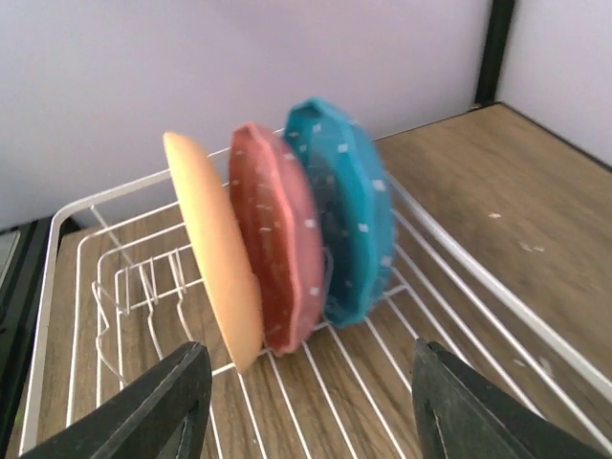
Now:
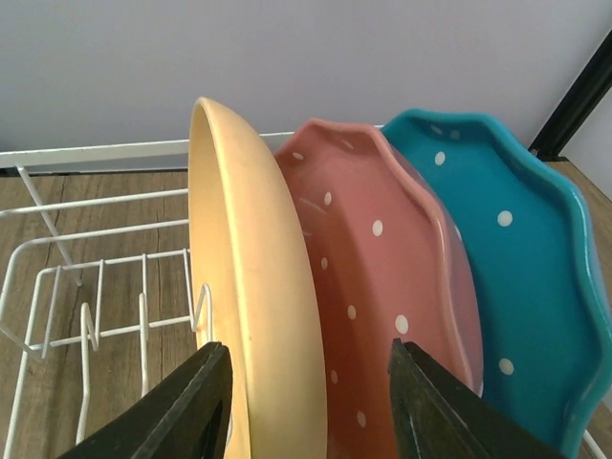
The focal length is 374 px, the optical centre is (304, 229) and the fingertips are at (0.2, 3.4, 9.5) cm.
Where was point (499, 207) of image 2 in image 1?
[337, 144]
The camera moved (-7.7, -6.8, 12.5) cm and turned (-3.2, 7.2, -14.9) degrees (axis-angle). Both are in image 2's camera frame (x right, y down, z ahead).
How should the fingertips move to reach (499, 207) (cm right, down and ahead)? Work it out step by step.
Same point in image 1: (337, 144)
Lens distortion: small
With the camera's turn undone = (337, 144) rotated by (3.2, -7.2, 14.9) degrees = (314, 128)
Shift in x = 314 - 499 = -185 px
Pixels from centre = 314 - 304 = 10 px
Depth = (focal length * move right - pixels from centre * move ahead) / shift = (374 * (-7.7) - 10 * 12.5) / (-185) = (-2879.8 - 125) / (-185) = -3004.8 / (-185) = 16.2 cm
Right of the camera = (x - centre x) * depth / focal length = (499 - 304) * 16.2 / 374 = 8.4 cm
Down from the camera = (y - centre y) * depth / focal length = (207 - 229) * 16.2 / 374 = -1.0 cm
From the fingertips = (right, down, depth) - fingertips = (8.4, -1.0, 16.2) - (0.2, 3.4, 9.5) = (8.2, -4.4, 6.7) cm
Between the fingers? no
